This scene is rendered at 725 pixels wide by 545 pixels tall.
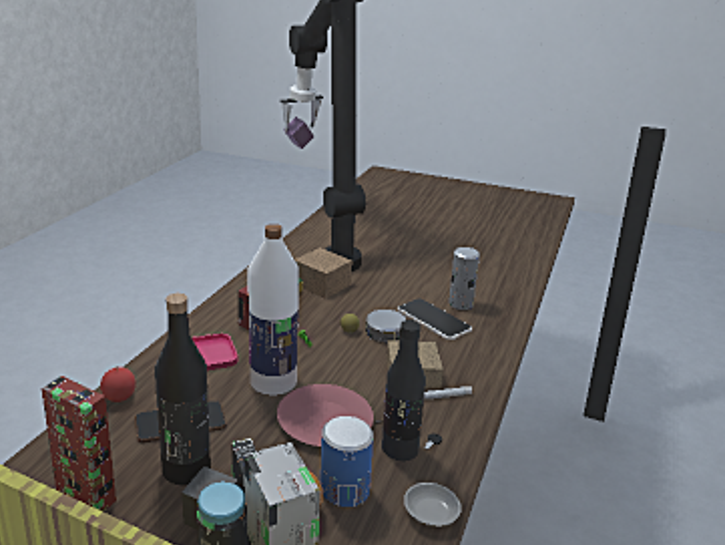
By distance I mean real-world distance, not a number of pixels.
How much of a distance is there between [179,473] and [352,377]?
0.398 metres

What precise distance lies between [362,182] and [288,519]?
1.577 m

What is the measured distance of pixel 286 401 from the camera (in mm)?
1244

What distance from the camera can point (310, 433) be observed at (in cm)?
119.0

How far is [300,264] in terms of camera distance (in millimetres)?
1615

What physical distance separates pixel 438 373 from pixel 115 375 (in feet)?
1.901

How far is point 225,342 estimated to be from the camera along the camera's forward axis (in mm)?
1411

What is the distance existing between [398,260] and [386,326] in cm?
38.4

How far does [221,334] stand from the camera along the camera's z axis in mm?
1421

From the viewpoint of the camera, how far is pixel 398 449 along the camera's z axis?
3.763 feet

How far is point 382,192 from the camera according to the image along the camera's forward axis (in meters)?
2.237

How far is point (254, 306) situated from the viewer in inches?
47.64

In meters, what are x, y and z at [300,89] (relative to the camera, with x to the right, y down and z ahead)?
(-0.165, -0.487, 1.821)

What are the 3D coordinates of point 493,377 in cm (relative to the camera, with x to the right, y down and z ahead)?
(24.2, 19.4, 137.9)
